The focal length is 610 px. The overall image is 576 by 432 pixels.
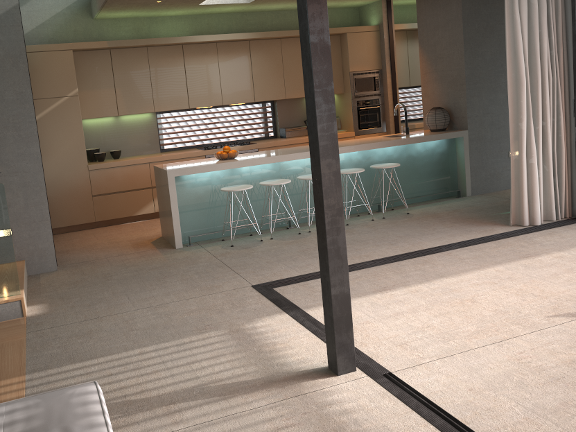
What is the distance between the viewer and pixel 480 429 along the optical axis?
298cm

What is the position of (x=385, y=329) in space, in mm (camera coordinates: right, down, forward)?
(661, 767, 4236)

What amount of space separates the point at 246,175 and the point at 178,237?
3.65 ft

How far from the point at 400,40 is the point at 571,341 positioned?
743 centimetres

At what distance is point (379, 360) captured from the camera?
12.4 feet

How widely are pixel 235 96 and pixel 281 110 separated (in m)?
1.02

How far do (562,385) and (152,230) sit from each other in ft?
19.0

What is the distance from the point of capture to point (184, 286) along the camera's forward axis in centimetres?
552

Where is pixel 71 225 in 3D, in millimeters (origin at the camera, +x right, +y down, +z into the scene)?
(-2995, 124, 8412)

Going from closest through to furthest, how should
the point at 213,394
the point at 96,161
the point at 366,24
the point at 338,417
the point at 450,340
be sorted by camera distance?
the point at 338,417 < the point at 213,394 < the point at 450,340 < the point at 96,161 < the point at 366,24

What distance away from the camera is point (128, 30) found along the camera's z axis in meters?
8.89

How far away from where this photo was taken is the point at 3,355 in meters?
4.30

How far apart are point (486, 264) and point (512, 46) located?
2.37m

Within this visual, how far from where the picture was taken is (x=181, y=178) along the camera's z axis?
702 cm

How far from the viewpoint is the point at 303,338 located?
4162 mm

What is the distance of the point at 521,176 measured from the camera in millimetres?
6466

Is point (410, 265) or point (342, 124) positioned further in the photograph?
point (342, 124)

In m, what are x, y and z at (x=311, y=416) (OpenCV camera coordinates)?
(0.12, 1.01, 3.18)

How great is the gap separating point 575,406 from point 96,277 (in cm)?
447

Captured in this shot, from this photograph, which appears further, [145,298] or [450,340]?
[145,298]

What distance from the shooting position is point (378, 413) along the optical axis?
315 centimetres

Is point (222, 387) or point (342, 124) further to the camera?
point (342, 124)

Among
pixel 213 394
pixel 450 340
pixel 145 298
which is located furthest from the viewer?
pixel 145 298
